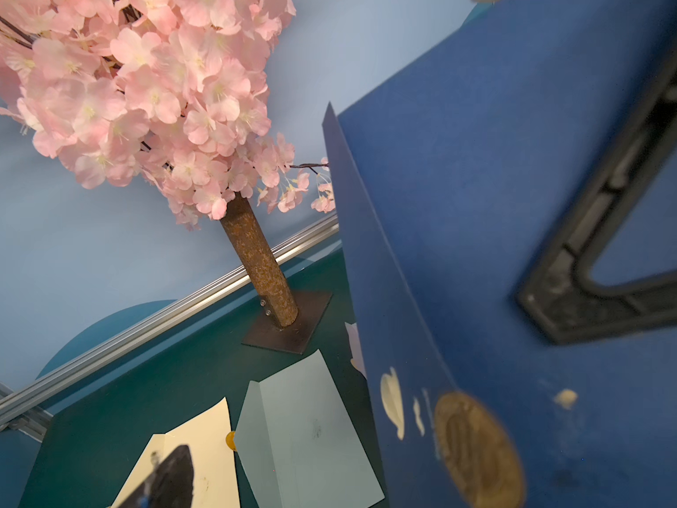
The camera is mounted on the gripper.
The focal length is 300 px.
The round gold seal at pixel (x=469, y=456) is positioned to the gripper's right.
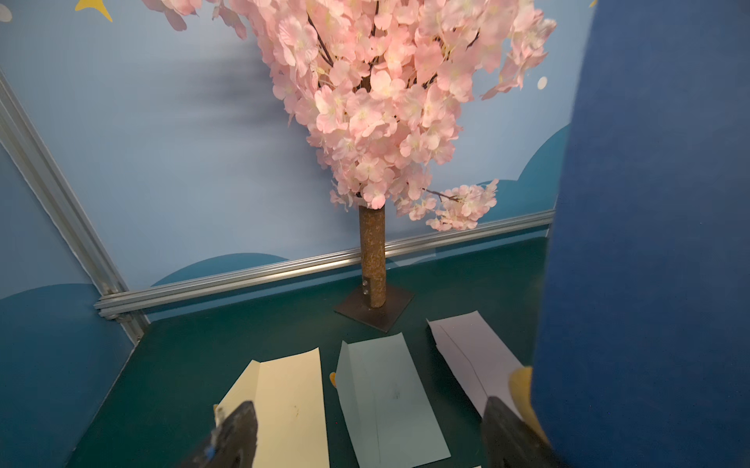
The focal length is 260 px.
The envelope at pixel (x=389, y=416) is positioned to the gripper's right.
